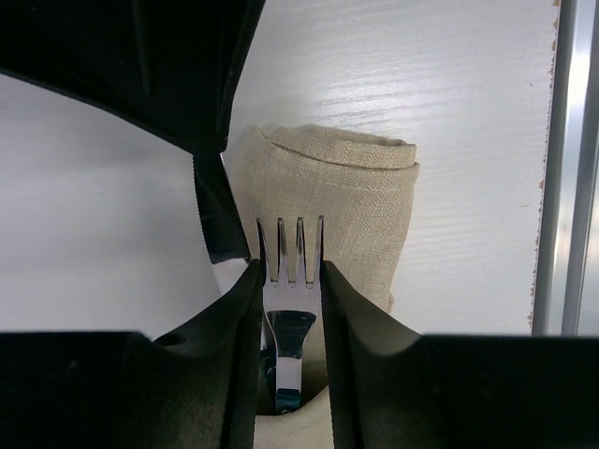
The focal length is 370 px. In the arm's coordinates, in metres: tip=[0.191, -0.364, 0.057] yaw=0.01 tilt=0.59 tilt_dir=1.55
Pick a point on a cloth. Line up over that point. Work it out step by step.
Cloth: at (309, 172)
Where the gripper would land: (291, 259)
Error right in the image ≈ 0.007 m
Error up in the image ≈ 0.037 m
Image right, in the arm's axes = (cos(yaw), sin(yaw)) = (cos(0.01), sin(0.01)) = (1.000, 0.010)
Image up, in the arm's axes = (-sin(yaw), cos(yaw)) = (-0.010, 1.000)
Move = error right × image right + error up × image up = 0.007 × (1.000, 0.010) + 0.037 × (-0.010, 1.000) = (0.007, 0.037) m
Goal = tip + move = (0.191, -0.364) + (0.007, 0.037) = (0.198, -0.327) m
Length of the move = √(0.007² + 0.037²) = 0.038 m
Lined up before moving (within 0.02 m)? 0.038 ≥ 0.02, so no
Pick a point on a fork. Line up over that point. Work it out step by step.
Fork: at (292, 303)
Where the gripper would land: (291, 259)
Error right in the image ≈ 0.000 m
Error up in the image ≈ -0.020 m
Image right, in the arm's axes = (cos(yaw), sin(yaw)) = (cos(0.01), sin(0.01)) = (1.000, 0.010)
Image up, in the arm's axes = (-sin(yaw), cos(yaw)) = (-0.010, 1.000)
Move = error right × image right + error up × image up = 0.000 × (1.000, 0.010) + (-0.020) × (-0.010, 1.000) = (0.000, -0.020) m
Goal = tip + move = (0.191, -0.364) + (0.000, -0.020) = (0.191, -0.384) m
Length of the move = √(0.000² + (-0.020)²) = 0.02000 m
Lined up before moving (within 0.02 m)? 0.02000 ≥ 0.02, so no
